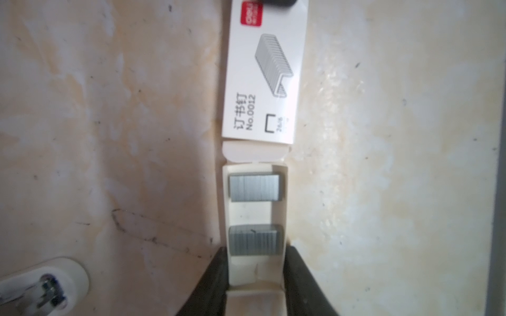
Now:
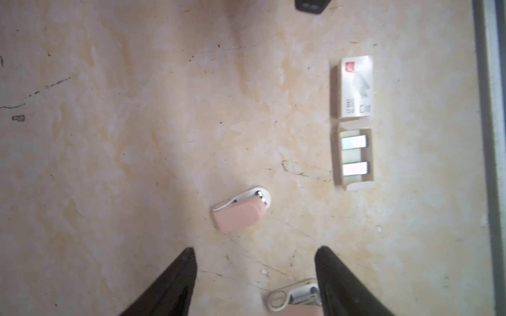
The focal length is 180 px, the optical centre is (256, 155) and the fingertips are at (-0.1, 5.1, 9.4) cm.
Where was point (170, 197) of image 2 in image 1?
out of view
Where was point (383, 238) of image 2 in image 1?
out of view
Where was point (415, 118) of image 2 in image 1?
[381, 148]
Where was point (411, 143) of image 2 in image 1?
[369, 198]
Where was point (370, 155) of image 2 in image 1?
[284, 218]
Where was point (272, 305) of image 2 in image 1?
out of view
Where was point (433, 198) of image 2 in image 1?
[398, 303]
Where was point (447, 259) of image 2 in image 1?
out of view
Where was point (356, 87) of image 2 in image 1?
[262, 67]
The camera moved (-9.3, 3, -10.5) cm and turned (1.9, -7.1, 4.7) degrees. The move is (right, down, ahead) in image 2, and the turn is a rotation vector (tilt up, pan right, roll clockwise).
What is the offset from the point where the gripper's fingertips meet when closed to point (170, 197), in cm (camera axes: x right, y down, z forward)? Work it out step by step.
In image 1: out of view, so can't triangulate
Estimated depth ≈ 23.2 cm
Right of the camera ≈ -11.1 cm
Down from the camera ≈ 5.1 cm
From the fingertips = (right, down, depth) − fingertips = (-11.1, 5.1, 23.2) − (-0.1, 5.1, 9.4) = (-11.0, 0.0, 13.8) cm
If I closed now, would that point be between the fingertips? no
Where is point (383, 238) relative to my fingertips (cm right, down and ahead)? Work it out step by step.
In image 1: out of view, so can't triangulate
Estimated depth ≈ 20.2 cm
Right of the camera ≈ 14.3 cm
Down from the camera ≈ 8.7 cm
From the fingertips = (right, down, depth) − fingertips = (14.3, 8.7, 20.2) − (-0.1, 5.1, 9.4) = (14.4, 3.6, 10.8) cm
If I closed now, would that point be between the fingertips? no
